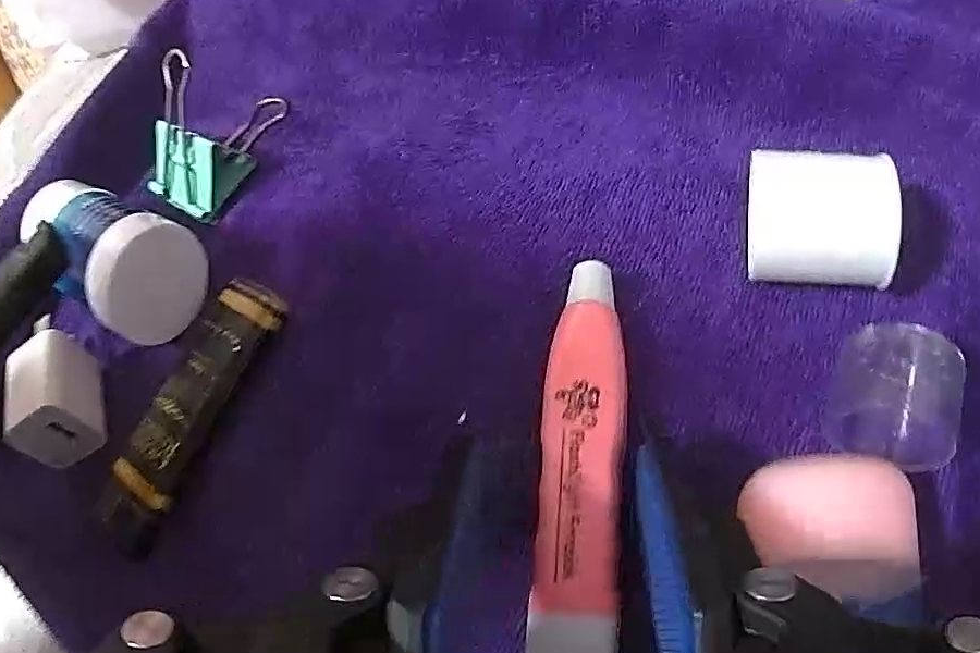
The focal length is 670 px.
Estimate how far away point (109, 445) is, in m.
0.158
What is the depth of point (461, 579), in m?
0.087
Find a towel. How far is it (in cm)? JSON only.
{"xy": [488, 127], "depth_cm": 19.1}
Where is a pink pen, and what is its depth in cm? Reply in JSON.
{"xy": [573, 610], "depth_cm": 10.8}
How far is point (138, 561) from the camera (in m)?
0.135
